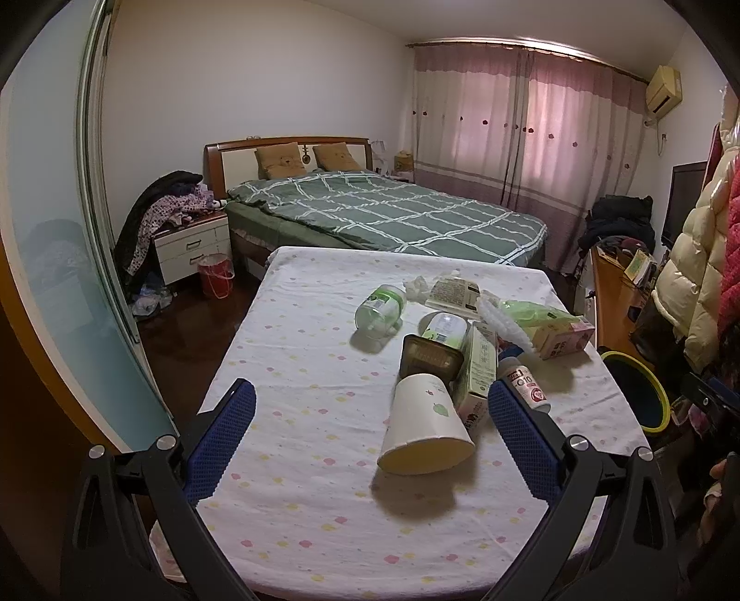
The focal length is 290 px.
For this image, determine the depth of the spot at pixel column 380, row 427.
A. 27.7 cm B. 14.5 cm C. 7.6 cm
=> A
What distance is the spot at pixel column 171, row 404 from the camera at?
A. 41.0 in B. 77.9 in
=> A
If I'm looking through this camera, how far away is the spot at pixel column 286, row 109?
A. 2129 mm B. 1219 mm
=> A
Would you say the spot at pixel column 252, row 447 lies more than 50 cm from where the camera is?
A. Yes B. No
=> B
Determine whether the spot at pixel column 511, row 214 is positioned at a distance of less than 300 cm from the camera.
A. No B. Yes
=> B
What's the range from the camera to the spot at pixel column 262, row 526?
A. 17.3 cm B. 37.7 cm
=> A
